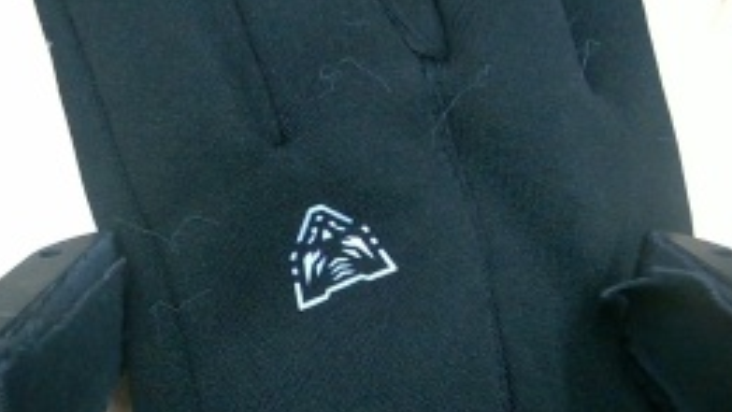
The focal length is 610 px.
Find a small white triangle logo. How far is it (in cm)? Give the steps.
Location: (343, 259)
Endpoints: (290, 267), (370, 232)
Apparent span = √((370 − 290)² + (267 − 232)²) = 87 px
Real span ≈ 1.4 cm
Depth = focal length × real span / apparent span = 610 × 1.4 / 87 = 9.8 cm
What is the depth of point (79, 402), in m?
0.08
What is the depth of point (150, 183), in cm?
9.9
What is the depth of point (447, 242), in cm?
10.1
